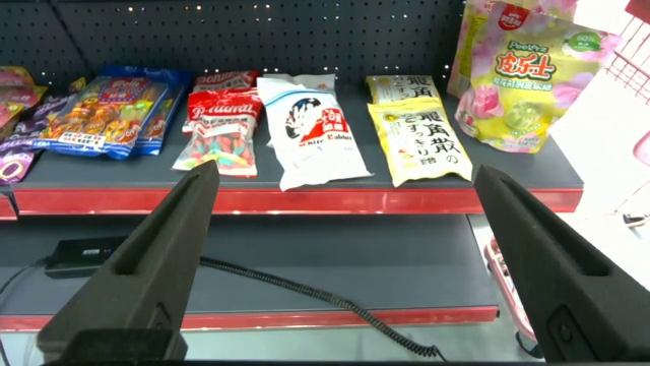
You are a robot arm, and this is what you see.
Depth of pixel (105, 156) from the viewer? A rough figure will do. 51cm.
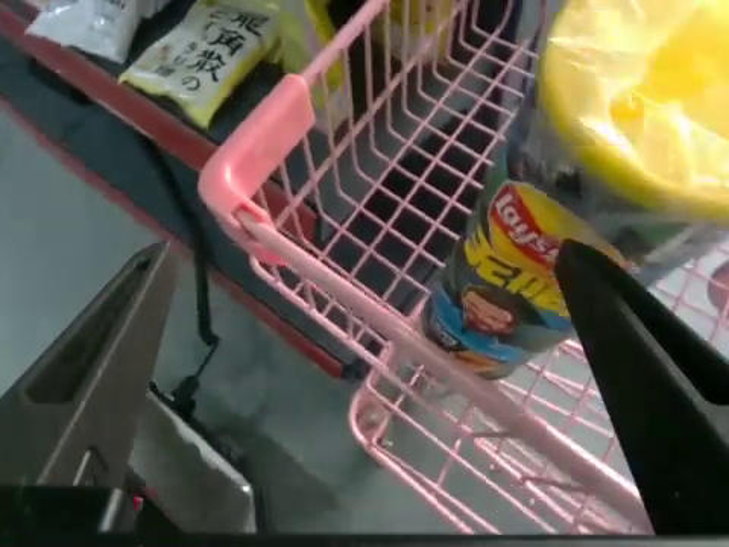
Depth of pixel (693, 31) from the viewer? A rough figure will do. 10cm.
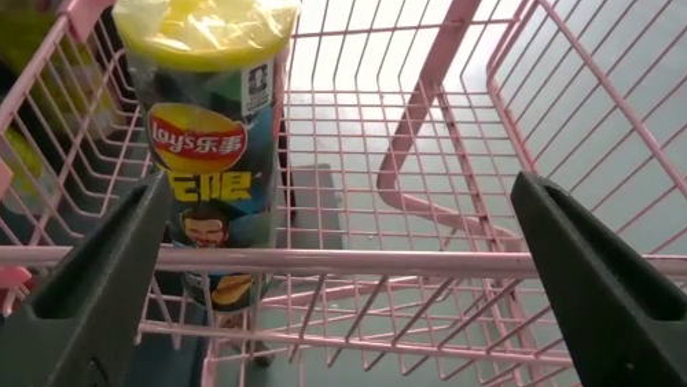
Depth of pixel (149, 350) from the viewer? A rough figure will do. 72cm.
